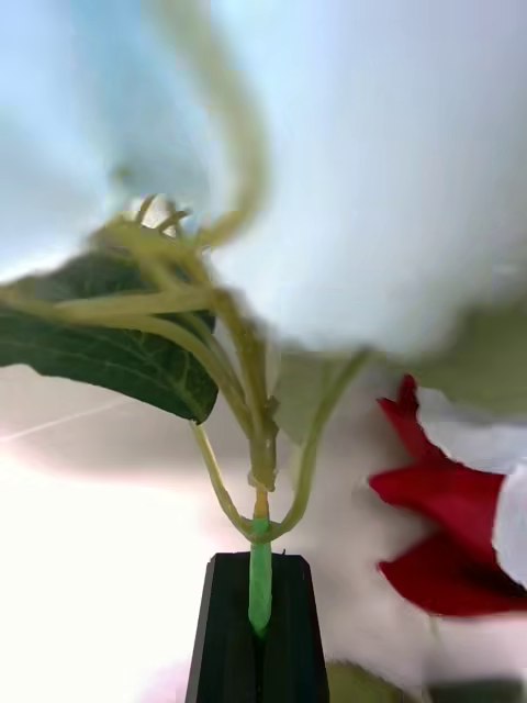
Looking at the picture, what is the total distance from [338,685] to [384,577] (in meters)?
0.035

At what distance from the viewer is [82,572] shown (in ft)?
0.441

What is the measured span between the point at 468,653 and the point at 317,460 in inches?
3.32

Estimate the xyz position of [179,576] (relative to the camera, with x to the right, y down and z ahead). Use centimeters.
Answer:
(-2.6, 7.2, 13.7)

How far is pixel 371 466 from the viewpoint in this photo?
0.469 ft

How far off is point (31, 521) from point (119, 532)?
0.027 m

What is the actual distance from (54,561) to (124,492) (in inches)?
1.19

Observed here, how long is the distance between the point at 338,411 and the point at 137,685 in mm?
108

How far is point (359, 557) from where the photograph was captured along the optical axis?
142 millimetres

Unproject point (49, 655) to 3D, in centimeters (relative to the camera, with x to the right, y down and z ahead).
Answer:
(-6.6, 9.5, 13.3)

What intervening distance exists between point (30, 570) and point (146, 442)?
0.175 ft

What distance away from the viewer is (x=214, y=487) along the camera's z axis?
138 millimetres

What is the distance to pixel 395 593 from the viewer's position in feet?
0.469

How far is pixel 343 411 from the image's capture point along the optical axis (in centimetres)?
14.3

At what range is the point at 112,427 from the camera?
0.136 meters

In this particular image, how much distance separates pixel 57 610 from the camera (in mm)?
133

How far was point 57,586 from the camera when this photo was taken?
0.134 metres

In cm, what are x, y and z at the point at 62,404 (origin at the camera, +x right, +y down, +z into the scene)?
(-6.3, 1.7, 13.5)
